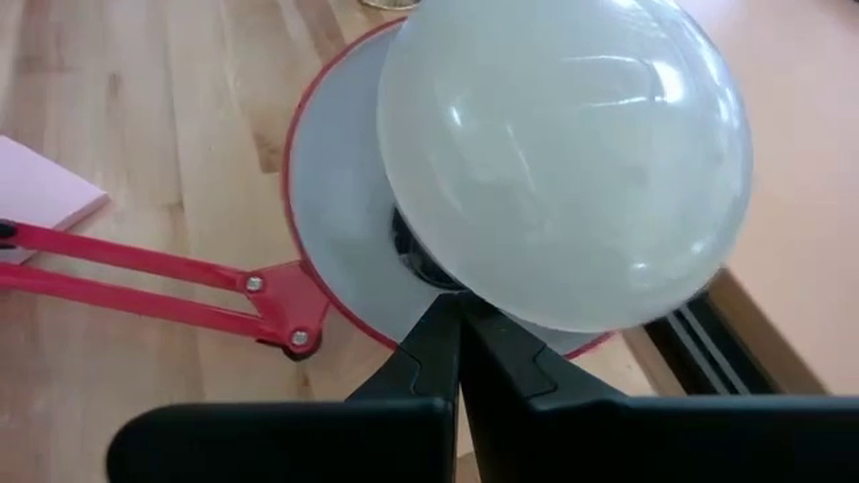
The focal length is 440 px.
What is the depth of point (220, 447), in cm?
3.6
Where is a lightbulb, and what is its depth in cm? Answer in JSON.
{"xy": [565, 142], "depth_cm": 9.4}
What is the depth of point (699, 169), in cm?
10.0
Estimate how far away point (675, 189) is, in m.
0.098
